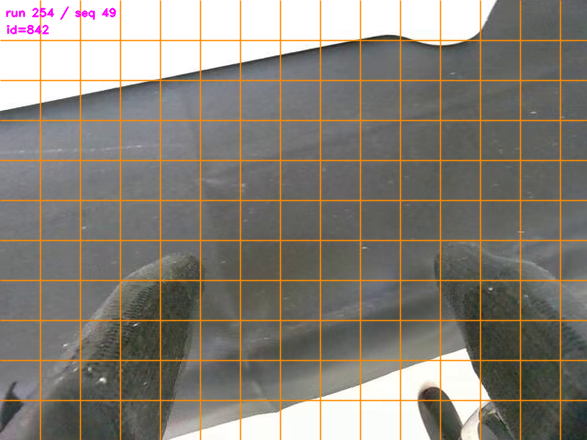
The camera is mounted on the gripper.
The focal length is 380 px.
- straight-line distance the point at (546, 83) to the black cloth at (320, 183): 6.4 inches
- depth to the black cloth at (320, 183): 8.6 inches
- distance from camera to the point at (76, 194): 8.1 inches
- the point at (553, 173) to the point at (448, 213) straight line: 2.8 inches
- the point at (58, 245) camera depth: 7.9 inches
